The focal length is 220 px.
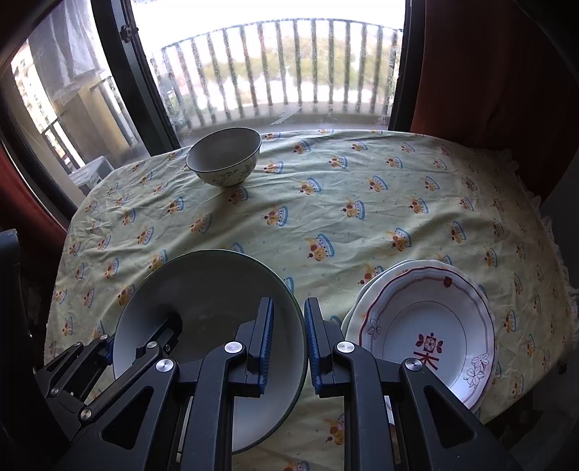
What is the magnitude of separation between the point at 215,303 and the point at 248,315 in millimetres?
23

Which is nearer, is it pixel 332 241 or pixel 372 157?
pixel 332 241

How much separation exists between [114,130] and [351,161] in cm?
269.1

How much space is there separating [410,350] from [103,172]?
6.129 feet

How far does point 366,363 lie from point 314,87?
27.53 inches

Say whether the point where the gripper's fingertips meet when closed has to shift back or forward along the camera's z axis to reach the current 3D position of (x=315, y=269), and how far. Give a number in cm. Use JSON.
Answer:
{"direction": "forward", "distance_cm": 15.1}

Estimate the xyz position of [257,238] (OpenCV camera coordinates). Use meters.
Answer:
(-0.042, -0.015, 0.312)

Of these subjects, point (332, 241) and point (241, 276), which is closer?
point (241, 276)

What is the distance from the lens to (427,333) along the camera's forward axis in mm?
200

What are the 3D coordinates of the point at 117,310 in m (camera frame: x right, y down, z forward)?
(-0.261, 0.094, 0.260)

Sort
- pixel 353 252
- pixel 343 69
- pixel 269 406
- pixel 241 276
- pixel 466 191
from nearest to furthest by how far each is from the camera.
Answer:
pixel 269 406 → pixel 241 276 → pixel 353 252 → pixel 466 191 → pixel 343 69

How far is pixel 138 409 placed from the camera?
0.153ft

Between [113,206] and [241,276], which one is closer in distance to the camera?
[241,276]

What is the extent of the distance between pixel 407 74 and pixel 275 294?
679mm

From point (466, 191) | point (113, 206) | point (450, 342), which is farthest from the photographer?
point (113, 206)

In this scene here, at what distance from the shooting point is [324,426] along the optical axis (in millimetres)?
182

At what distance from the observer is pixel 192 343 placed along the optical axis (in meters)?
0.138

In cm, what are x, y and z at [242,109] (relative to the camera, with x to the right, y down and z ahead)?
(-14.0, -43.5, 59.4)

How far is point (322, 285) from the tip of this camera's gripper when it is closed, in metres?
0.145

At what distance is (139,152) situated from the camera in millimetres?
1900

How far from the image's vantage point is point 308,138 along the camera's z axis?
42.3cm

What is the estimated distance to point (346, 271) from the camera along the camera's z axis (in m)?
0.274

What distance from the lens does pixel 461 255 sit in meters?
0.269

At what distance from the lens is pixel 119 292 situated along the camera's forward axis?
27.8cm

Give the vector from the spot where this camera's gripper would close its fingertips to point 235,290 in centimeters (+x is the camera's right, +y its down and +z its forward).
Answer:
(-3.3, -1.1, 0.2)

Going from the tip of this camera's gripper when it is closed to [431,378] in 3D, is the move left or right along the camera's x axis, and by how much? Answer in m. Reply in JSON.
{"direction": "right", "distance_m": 0.049}

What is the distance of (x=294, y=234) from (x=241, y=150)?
0.601 ft
